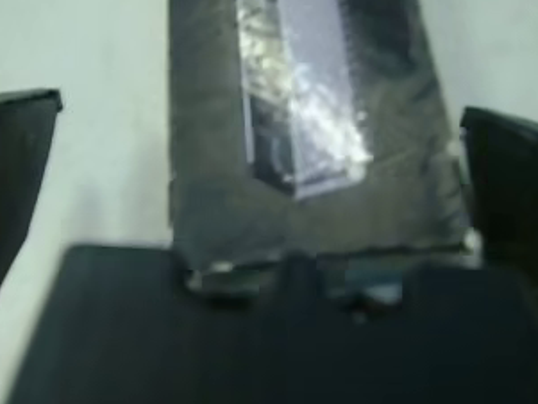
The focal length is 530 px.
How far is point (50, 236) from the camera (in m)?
0.126
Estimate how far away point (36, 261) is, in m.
0.124
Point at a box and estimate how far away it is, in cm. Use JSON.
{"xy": [313, 147], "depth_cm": 9.3}
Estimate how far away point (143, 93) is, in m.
0.138
